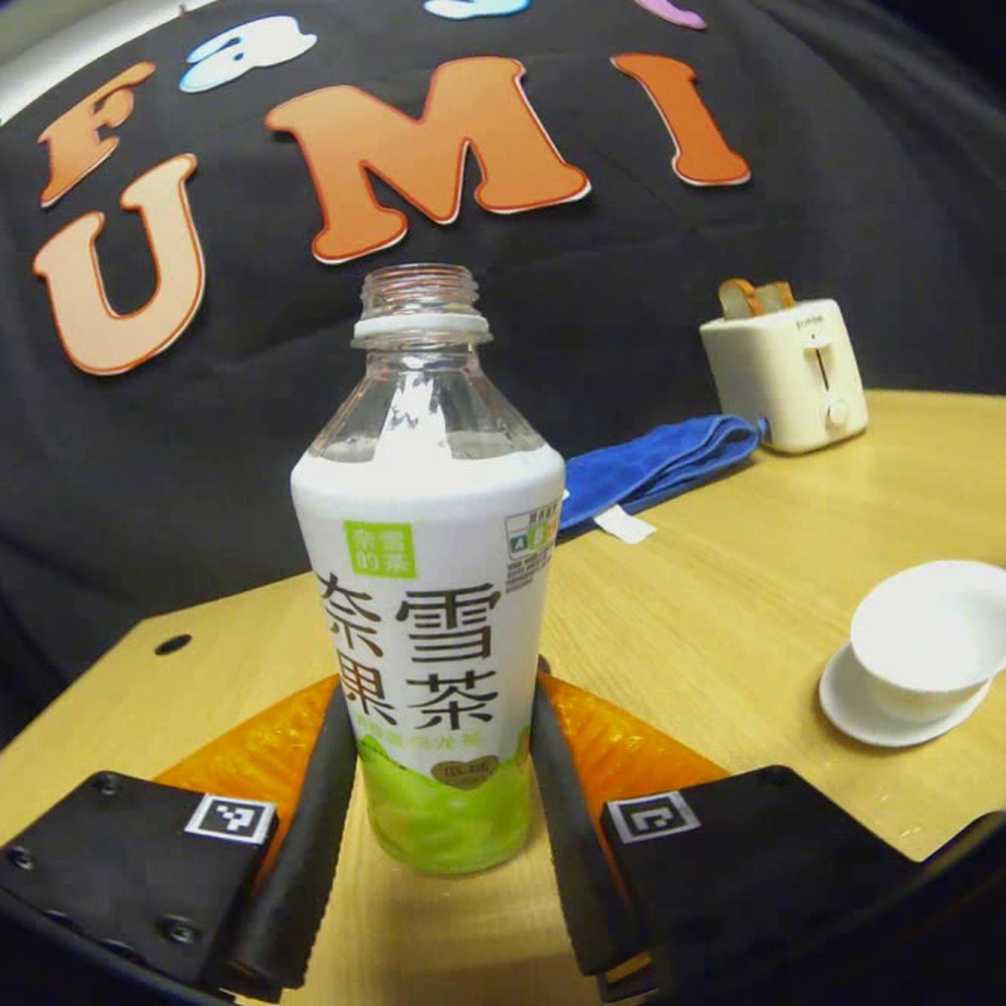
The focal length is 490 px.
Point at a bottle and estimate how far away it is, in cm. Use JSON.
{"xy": [430, 579], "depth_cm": 8.6}
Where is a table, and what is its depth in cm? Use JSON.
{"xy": [742, 597], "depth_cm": 24.5}
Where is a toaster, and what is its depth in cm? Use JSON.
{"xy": [789, 374], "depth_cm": 37.9}
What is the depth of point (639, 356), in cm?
54.5
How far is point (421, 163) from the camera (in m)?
0.458
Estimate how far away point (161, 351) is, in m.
0.502
